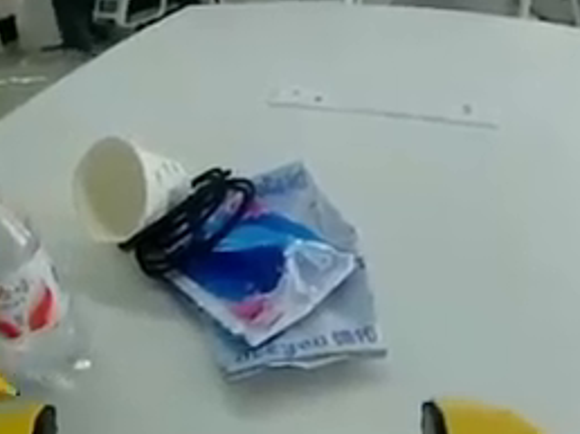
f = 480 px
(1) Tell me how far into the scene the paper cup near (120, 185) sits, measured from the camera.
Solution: About 0.325 m.
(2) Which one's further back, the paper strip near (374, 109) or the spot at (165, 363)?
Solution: The paper strip near (374, 109).
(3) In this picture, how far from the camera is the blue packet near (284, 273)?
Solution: About 0.300 m.
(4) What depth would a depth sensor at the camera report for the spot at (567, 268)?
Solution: About 0.345 m.
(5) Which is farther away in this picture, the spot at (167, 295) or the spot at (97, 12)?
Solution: The spot at (97, 12).
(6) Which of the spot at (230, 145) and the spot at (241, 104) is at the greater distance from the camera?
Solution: The spot at (241, 104).
